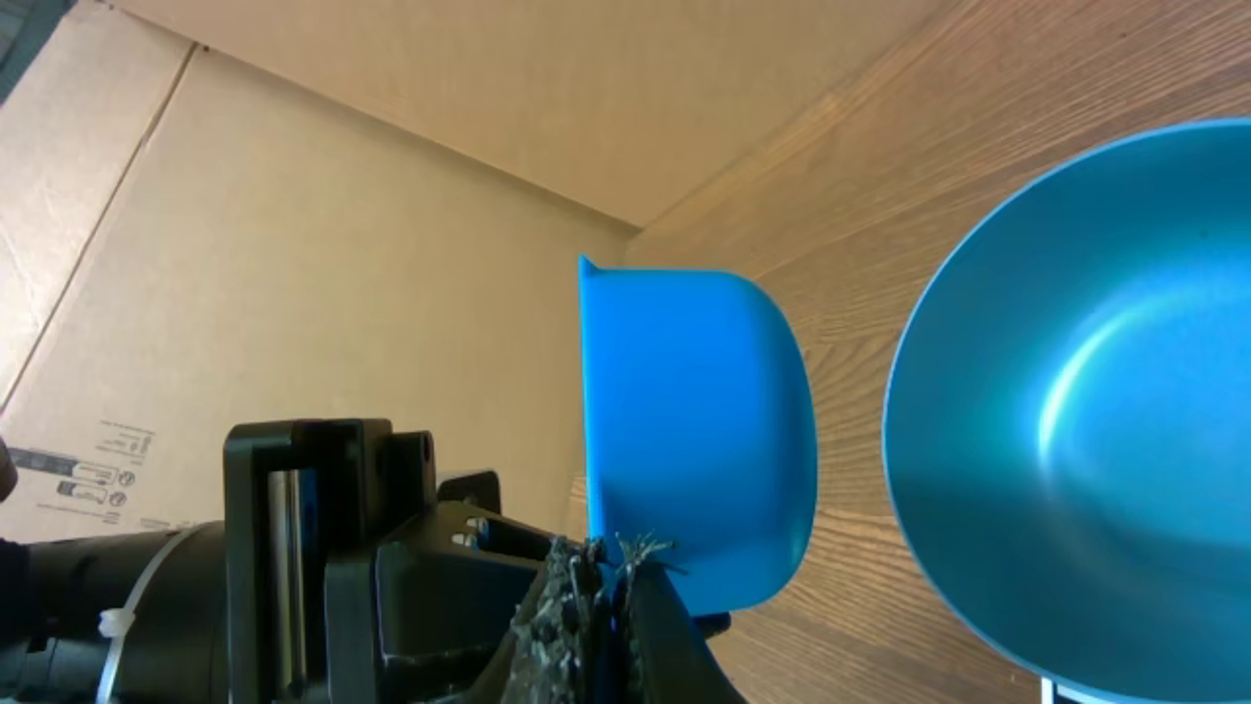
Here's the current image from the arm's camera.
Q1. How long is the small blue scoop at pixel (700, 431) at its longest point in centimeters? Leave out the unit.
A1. 7.4

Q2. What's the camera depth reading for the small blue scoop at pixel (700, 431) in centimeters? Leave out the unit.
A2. 12.5

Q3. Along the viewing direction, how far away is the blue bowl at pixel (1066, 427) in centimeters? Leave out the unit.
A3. 25.6

